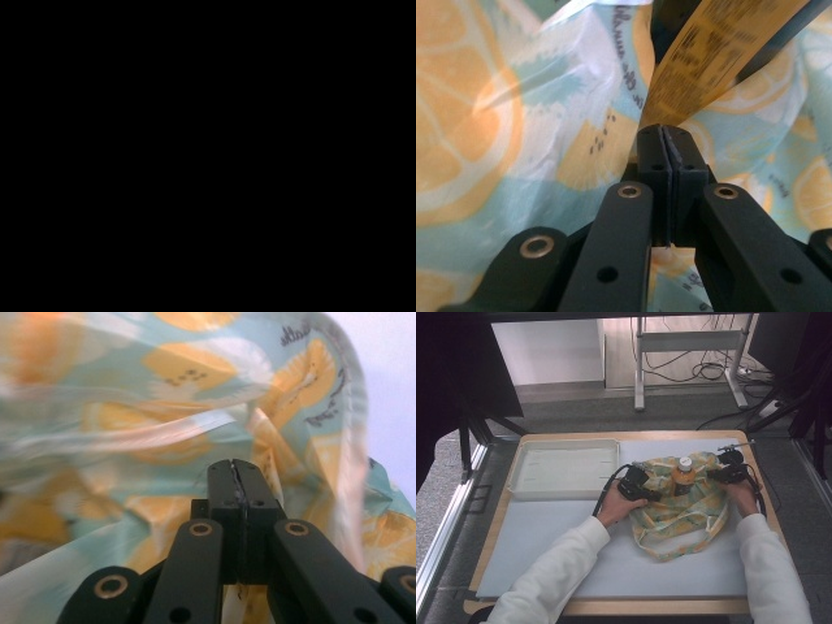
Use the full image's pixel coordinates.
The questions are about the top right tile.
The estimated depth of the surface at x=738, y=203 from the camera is 0.071 m.
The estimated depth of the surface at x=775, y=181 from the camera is 0.148 m.
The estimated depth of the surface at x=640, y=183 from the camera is 0.081 m.
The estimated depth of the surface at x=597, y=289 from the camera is 0.048 m.
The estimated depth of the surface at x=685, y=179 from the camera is 0.082 m.
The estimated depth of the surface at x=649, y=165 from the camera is 0.087 m.
